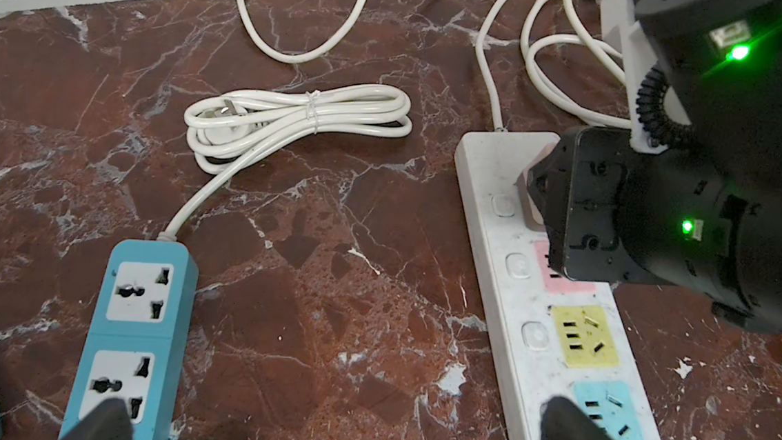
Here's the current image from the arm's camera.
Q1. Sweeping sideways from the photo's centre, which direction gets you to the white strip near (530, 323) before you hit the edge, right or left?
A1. right

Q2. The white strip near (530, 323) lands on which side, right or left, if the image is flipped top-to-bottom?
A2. right

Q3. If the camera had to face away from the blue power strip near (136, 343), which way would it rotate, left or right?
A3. right

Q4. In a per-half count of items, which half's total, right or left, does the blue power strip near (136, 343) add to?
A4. left

